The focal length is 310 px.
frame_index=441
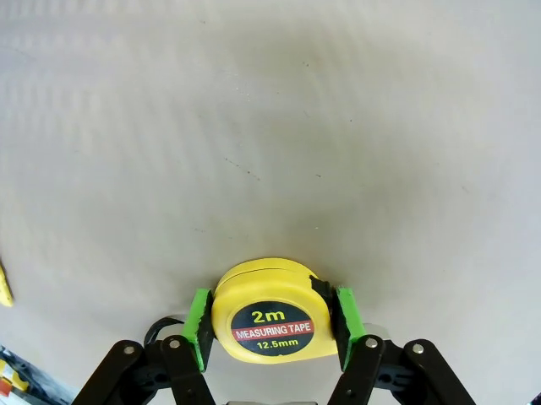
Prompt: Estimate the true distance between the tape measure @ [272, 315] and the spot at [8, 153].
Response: 169 millimetres.

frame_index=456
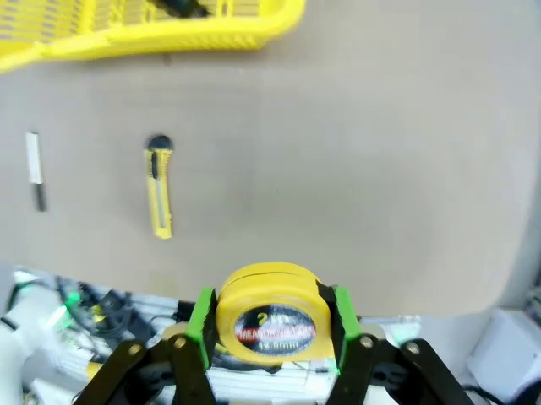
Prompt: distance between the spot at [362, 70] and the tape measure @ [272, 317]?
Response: 341 millimetres.

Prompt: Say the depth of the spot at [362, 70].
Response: 352 millimetres.

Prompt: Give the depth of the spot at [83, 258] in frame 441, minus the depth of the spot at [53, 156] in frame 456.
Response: -250 millimetres.

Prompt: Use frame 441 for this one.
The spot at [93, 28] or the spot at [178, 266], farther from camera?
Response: The spot at [178, 266].

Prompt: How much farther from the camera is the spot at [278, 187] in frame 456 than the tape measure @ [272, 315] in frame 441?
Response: 283 millimetres.

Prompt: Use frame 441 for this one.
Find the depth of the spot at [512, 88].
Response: 101 millimetres.

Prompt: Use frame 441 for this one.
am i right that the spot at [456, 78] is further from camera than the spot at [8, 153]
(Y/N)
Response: N.

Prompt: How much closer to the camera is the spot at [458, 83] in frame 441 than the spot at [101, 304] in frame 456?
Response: 529 millimetres.

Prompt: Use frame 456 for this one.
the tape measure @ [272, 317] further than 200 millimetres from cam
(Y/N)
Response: N.

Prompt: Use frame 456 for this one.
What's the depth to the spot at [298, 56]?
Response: 352 millimetres.

